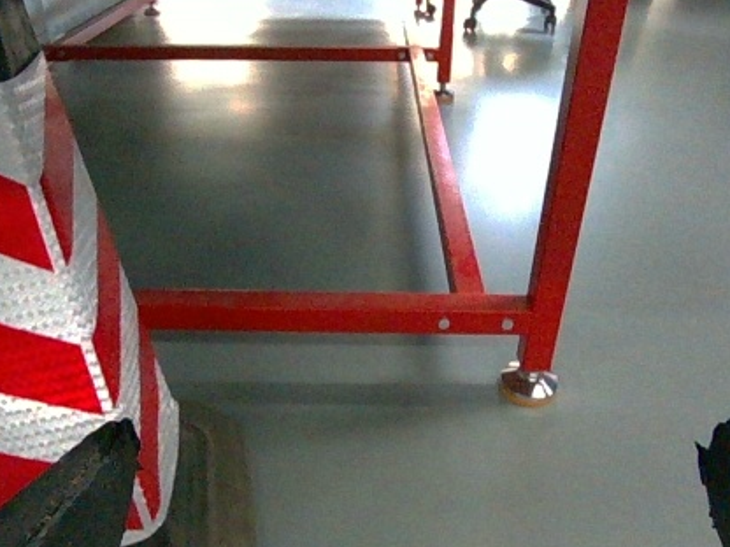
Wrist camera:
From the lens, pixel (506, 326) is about 90.2cm away.
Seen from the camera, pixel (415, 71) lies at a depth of 191.5cm.
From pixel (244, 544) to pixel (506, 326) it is 41.1cm.
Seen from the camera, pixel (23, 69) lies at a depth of 50.0cm.
